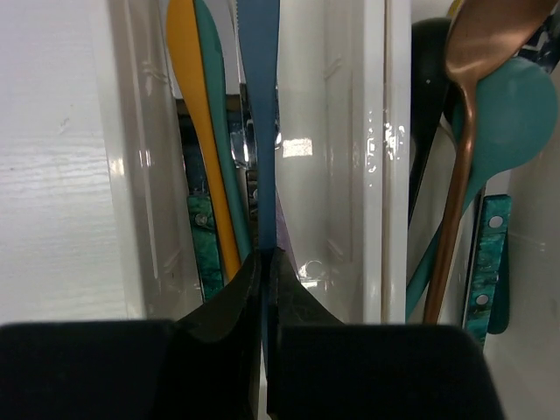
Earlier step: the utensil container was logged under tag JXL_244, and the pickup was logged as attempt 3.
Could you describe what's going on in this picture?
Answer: A dark gripper is holding a slim blue utensil above a white container. Colourful utensils lie inside it, including an orange one and a teal one, and more are gathered on the right, among them a copper-coloured spoon.
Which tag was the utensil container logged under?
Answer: JXL_244
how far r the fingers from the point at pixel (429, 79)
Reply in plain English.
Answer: The gap is 9.7 centimetres.
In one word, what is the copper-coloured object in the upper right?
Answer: Spoon
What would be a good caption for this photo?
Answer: A black gripper holds a slim blue utensil over white compartments of colourful cutlery.
